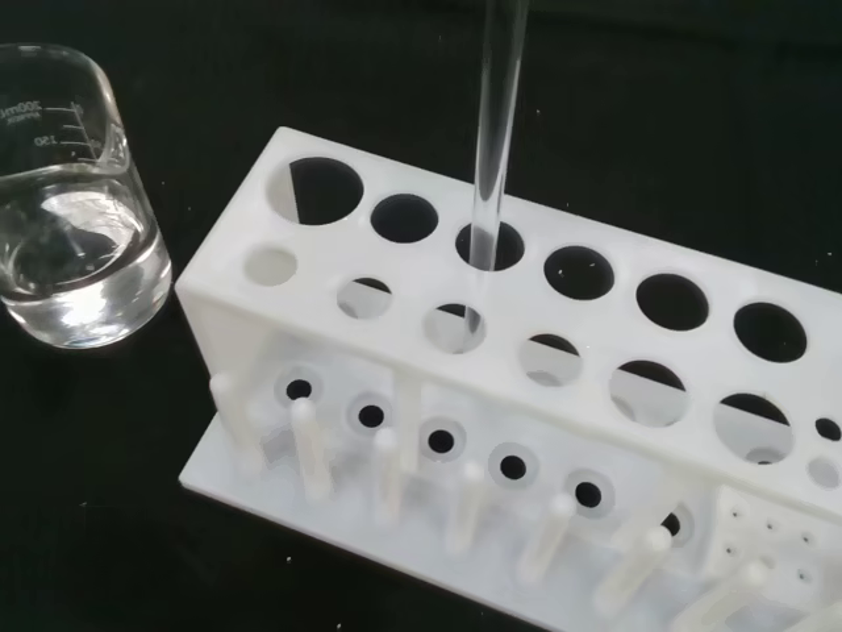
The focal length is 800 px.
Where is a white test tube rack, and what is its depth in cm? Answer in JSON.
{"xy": [524, 477], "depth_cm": 29.7}
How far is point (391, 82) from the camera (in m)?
0.418
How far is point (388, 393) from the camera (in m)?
0.314
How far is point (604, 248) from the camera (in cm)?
25.0
